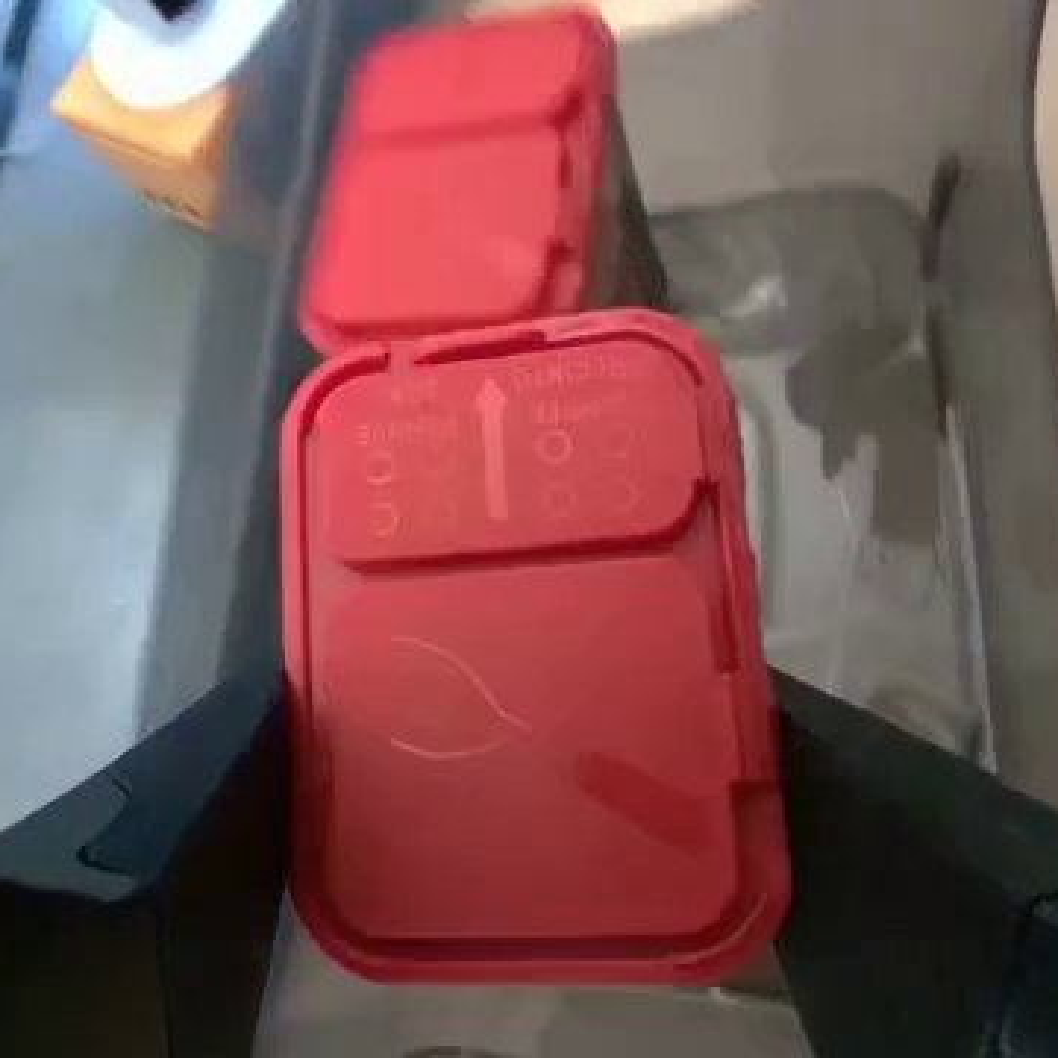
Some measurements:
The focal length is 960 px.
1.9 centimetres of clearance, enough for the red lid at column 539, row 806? no
